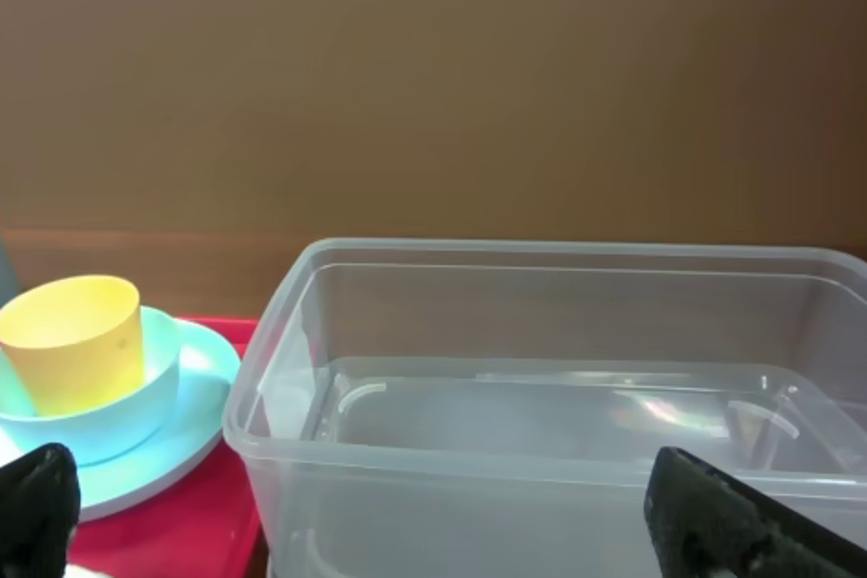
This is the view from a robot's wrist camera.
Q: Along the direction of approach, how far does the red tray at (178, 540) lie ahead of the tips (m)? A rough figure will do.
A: 0.14 meters
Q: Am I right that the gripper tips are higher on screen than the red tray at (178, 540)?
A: yes
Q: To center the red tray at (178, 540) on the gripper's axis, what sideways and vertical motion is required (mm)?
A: 94 millimeters left and 185 millimeters down
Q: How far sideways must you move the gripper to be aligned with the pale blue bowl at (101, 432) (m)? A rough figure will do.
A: 0.14 meters left
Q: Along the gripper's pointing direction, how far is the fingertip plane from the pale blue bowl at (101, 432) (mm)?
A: 176 millimeters
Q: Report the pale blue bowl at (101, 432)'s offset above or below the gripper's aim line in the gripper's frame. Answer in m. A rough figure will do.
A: 0.15 meters down
